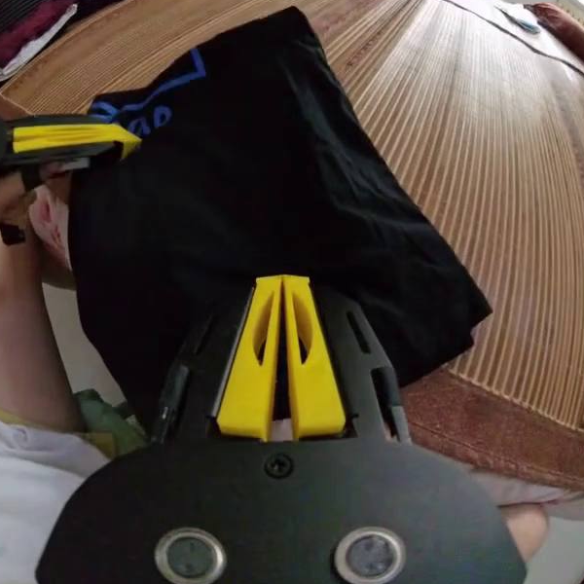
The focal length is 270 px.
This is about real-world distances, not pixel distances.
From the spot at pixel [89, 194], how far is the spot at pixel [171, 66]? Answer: ~21.3 cm
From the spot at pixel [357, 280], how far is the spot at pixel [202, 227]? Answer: ~15.2 cm
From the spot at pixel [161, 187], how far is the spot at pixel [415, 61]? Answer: ~51.3 cm
